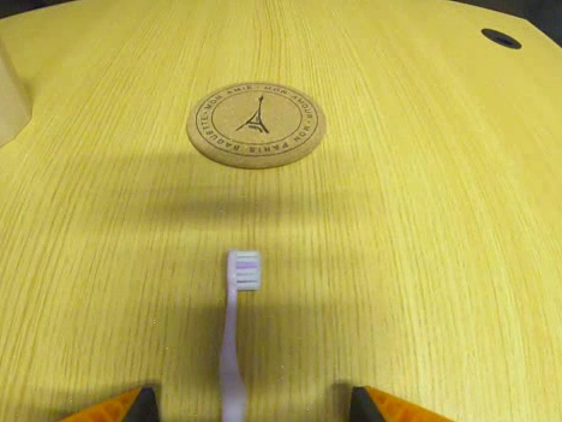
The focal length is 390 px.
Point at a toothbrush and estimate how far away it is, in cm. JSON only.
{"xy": [243, 261], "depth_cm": 19.2}
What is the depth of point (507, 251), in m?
0.190
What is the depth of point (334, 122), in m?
0.256
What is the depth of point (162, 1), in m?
0.406
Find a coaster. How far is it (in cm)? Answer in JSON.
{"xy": [259, 123], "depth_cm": 25.3}
